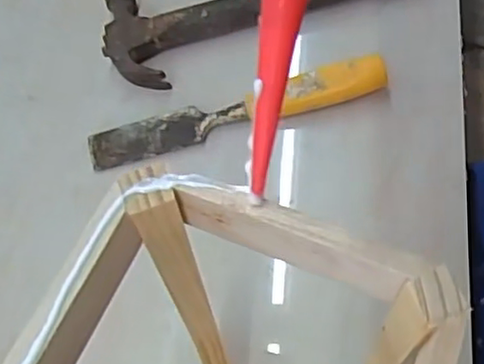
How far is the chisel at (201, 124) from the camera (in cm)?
48.9
